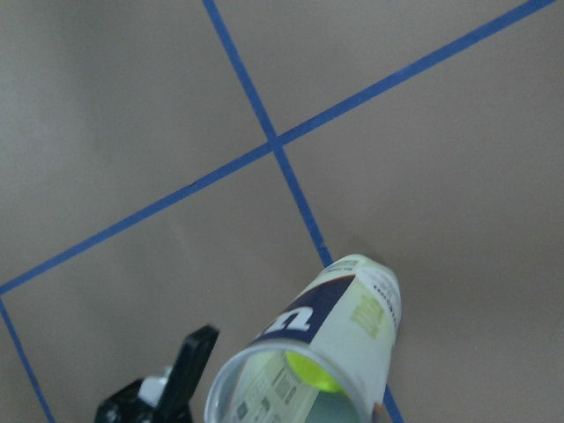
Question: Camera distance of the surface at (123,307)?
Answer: 44.9 centimetres from the camera.

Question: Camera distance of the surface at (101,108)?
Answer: 42.7 centimetres from the camera.

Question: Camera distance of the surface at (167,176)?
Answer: 41.5 centimetres from the camera.

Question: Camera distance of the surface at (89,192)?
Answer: 44.3 centimetres from the camera.

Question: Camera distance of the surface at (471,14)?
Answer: 32.4 centimetres from the camera.

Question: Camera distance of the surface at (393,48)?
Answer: 34.3 centimetres from the camera.

